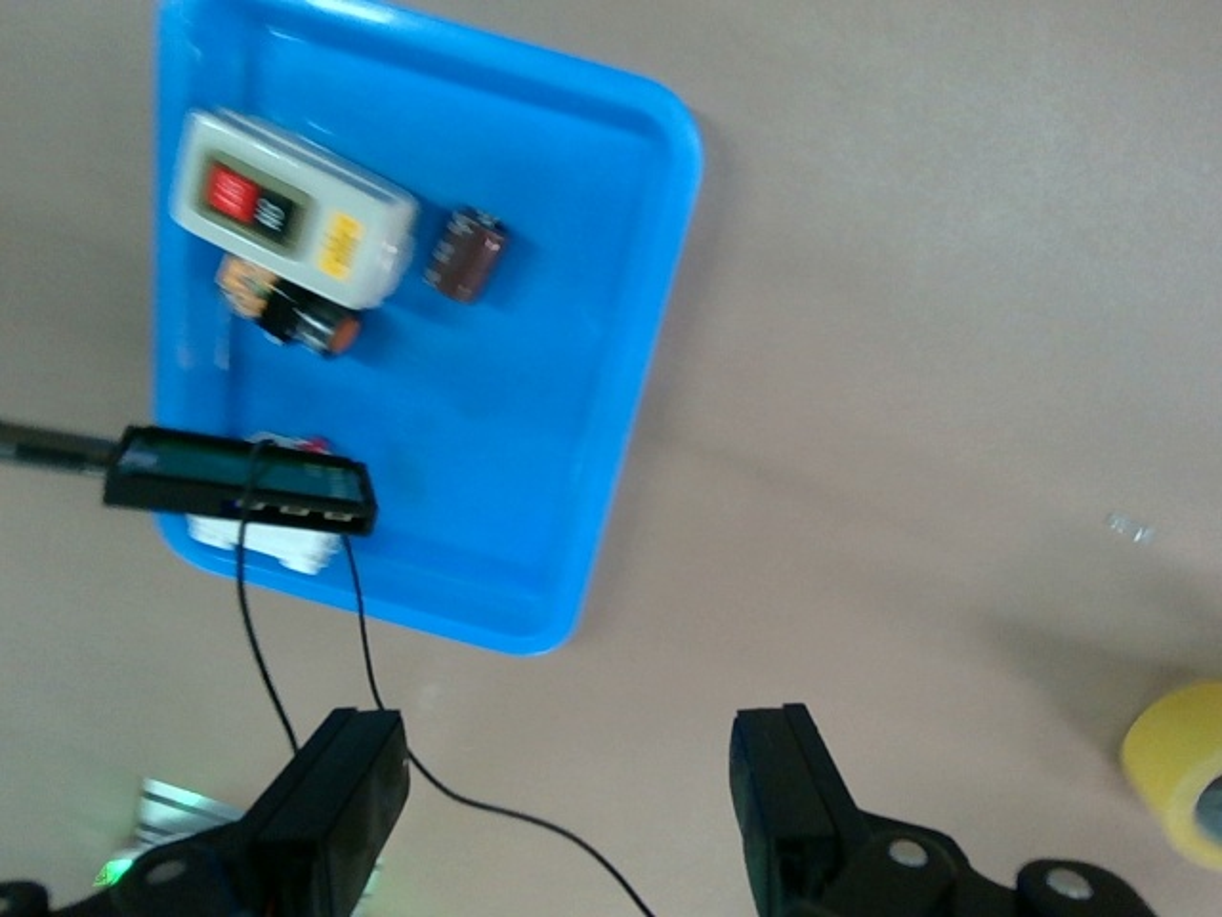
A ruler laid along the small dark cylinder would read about 0.045 meters.
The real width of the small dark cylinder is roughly 0.029 meters.
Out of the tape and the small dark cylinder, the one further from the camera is the tape.
